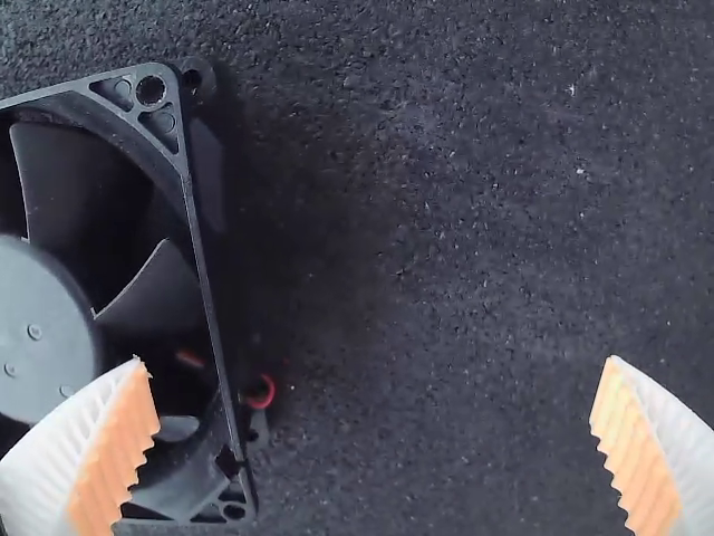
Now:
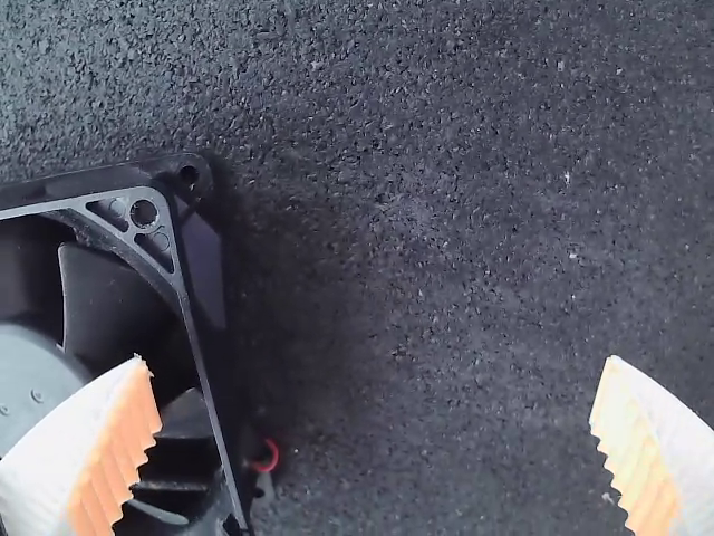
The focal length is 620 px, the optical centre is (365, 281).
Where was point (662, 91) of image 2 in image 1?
[659, 13]
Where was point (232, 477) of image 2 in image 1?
[228, 394]
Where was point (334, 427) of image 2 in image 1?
[333, 358]
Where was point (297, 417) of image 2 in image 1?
[294, 347]
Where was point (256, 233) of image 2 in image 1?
[257, 142]
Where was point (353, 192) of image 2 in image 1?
[358, 98]
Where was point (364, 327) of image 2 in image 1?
[367, 243]
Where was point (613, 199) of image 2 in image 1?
[617, 115]
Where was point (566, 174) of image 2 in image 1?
[571, 87]
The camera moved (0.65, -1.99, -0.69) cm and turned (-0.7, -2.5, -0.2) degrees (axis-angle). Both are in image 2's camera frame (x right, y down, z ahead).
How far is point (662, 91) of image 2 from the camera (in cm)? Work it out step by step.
In image 1: (659, 13)
Lens distortion: too large to triangulate
Depth ≈ 11.4 cm
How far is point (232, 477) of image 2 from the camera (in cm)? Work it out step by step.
In image 1: (228, 394)
Lens distortion: too large to triangulate
Depth ≈ 11.3 cm
